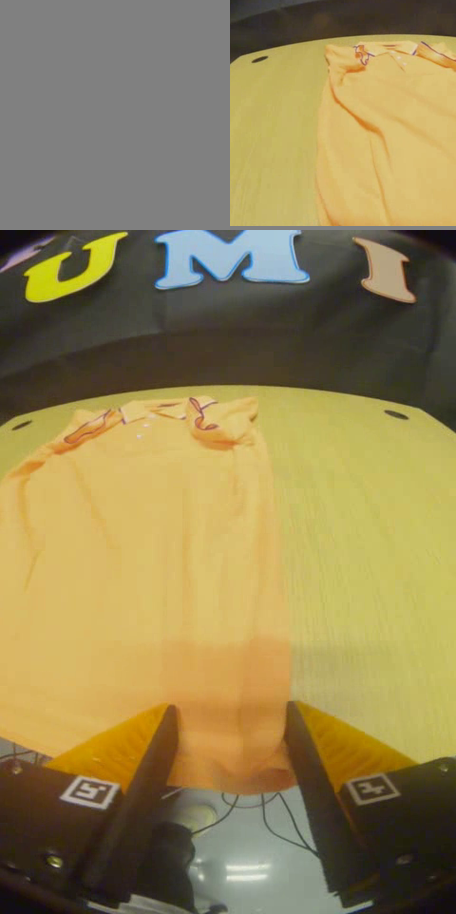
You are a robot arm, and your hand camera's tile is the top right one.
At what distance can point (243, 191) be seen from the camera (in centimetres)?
17.8

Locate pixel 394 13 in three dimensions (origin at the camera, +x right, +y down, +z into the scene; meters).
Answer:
(0.180, -0.459, 0.713)

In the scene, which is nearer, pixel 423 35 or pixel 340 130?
pixel 340 130

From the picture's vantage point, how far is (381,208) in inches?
5.84

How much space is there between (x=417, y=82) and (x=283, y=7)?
0.680 meters

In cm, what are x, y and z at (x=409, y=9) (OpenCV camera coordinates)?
(23.6, -48.2, 69.7)

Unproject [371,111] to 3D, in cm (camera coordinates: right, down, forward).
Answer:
(3.8, -0.2, 27.2)

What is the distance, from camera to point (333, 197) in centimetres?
16.3

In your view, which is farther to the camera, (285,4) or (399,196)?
(285,4)

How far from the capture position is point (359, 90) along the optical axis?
0.334 meters

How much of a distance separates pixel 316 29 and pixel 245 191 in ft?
2.487

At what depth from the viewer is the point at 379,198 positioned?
0.516ft

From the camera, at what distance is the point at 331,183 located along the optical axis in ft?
0.580

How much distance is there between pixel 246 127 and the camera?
0.280 meters

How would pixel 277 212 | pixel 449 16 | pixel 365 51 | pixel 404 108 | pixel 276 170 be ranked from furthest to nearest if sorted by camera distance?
pixel 449 16 > pixel 365 51 > pixel 404 108 > pixel 276 170 > pixel 277 212

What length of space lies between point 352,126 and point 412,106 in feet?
0.307

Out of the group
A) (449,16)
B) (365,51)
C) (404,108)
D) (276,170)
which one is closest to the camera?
(276,170)

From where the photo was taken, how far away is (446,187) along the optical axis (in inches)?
6.18

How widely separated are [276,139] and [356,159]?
4.28 inches

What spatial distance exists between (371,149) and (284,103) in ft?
0.600

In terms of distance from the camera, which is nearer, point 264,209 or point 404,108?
point 264,209

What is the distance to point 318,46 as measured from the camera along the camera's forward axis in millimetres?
667

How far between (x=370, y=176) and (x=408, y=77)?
10.07 inches
